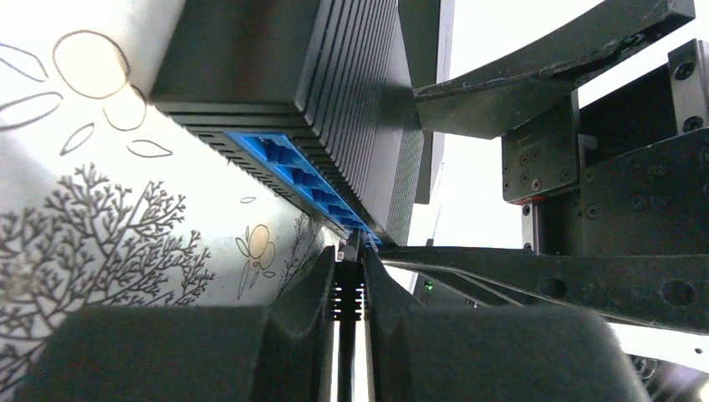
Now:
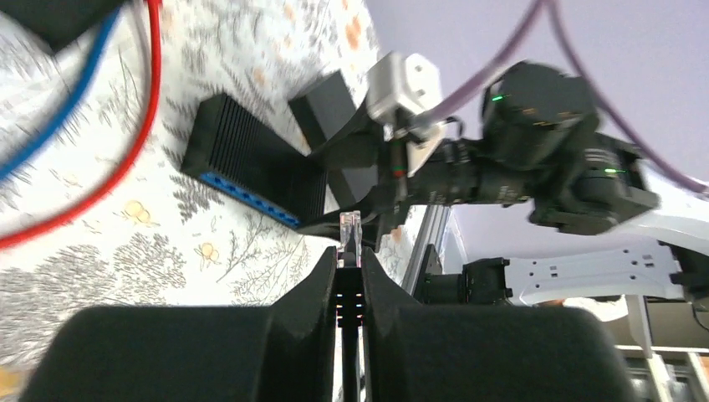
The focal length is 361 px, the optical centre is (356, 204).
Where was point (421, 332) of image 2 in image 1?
on the gripper
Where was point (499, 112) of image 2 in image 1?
moved
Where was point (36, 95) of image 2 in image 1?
out of view
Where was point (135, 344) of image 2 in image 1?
on the gripper
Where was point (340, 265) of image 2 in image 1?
on the gripper
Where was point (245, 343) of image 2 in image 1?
on the gripper
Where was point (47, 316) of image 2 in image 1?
out of view
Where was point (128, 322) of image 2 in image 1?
on the gripper
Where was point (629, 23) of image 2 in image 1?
out of view
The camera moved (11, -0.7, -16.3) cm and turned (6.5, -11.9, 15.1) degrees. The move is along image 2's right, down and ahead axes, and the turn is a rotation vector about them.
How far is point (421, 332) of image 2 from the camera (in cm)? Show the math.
In image 1: it moves with the camera, so can't triangulate
Depth ≈ 3.3 cm
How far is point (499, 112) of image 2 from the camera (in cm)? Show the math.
In image 1: it moved, so can't triangulate
Depth ≈ 24.3 cm
